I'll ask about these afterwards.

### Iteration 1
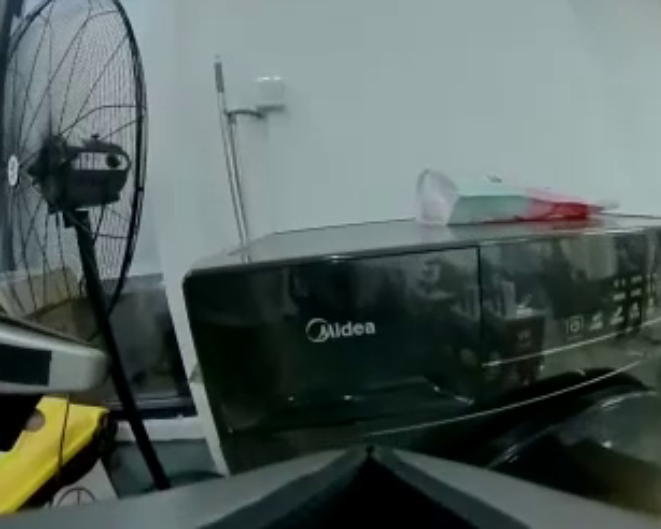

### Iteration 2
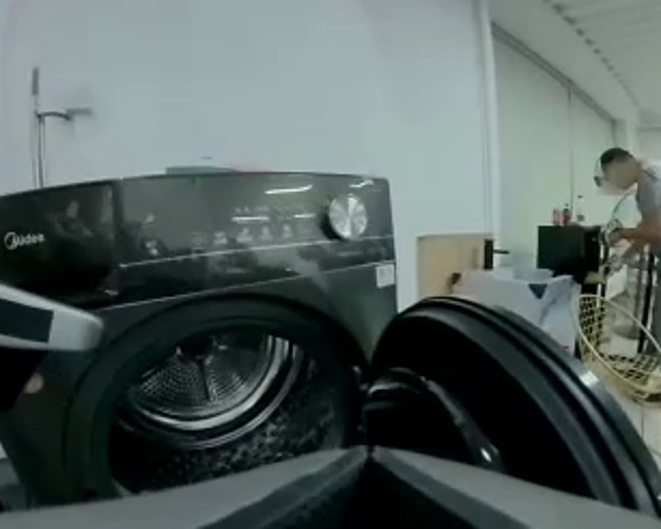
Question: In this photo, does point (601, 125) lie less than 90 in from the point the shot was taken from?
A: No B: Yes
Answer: A

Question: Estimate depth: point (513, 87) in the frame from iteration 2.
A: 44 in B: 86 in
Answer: B

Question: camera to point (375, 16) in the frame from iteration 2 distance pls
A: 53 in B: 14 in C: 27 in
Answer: A

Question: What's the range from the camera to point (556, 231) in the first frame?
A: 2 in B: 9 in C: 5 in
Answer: B

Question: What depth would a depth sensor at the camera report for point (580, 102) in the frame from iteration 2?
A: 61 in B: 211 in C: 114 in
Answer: C

